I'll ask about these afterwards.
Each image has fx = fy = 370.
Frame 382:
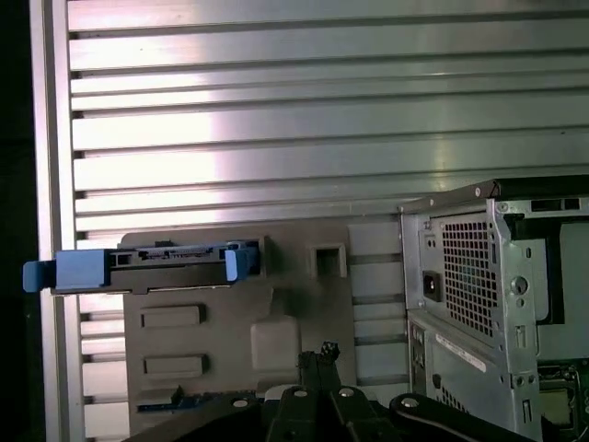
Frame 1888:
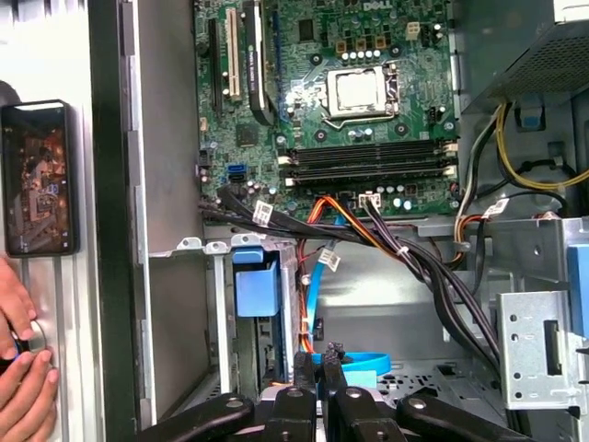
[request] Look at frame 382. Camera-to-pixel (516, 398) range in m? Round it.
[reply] 0.18 meters
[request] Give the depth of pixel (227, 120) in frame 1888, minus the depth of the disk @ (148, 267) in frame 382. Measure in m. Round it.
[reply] 0.16 meters
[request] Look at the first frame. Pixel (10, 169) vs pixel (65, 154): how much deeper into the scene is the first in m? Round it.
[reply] 0.78 meters
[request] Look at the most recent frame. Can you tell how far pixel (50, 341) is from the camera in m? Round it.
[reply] 0.40 meters
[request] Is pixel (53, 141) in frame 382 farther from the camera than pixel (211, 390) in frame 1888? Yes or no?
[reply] yes
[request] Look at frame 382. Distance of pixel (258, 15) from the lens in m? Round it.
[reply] 0.36 meters
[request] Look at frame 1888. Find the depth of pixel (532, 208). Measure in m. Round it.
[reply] 0.32 meters
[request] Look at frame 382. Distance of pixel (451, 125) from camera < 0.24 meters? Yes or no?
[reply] no
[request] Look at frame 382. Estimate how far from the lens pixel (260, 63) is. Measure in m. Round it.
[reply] 0.36 meters
